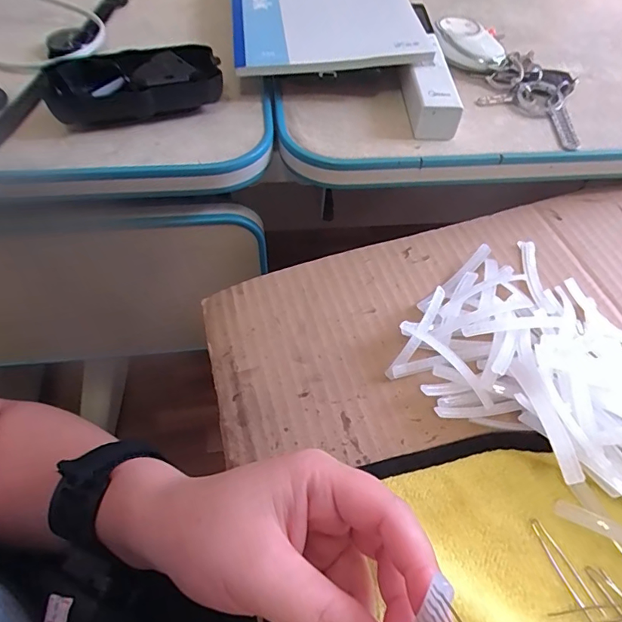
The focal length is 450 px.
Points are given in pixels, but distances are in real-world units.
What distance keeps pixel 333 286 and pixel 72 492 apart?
0.631ft

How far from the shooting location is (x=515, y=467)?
0.235 m

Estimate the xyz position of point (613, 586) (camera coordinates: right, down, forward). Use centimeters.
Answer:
(13.8, 12.5, 20.6)

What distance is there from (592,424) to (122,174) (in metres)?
0.298

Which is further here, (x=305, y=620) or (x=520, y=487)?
(x=520, y=487)

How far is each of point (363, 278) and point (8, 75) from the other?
30.7 centimetres

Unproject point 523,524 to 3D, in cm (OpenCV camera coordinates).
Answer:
(10.3, 10.4, 22.0)

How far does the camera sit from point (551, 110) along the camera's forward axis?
34.2 centimetres

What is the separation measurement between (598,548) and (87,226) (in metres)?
0.361

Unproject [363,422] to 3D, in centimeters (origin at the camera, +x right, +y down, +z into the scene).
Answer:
(3.0, 6.3, 25.4)

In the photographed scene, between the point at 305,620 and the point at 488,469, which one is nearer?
the point at 305,620

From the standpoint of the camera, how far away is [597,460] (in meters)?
0.205

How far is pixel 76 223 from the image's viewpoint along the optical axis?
12.57 inches

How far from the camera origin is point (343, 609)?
15.6cm

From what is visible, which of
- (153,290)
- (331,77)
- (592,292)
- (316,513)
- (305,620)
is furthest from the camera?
(153,290)

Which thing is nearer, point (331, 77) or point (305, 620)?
point (305, 620)

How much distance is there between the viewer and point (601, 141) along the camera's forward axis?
1.072 ft

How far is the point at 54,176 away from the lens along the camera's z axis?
284mm

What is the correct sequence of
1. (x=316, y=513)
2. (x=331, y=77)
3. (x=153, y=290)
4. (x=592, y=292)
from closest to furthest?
(x=316, y=513) < (x=592, y=292) < (x=331, y=77) < (x=153, y=290)

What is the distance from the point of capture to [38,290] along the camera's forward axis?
1.218 ft

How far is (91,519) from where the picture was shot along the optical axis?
0.224 meters

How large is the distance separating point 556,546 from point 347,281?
18.8 centimetres

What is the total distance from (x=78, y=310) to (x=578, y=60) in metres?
0.492
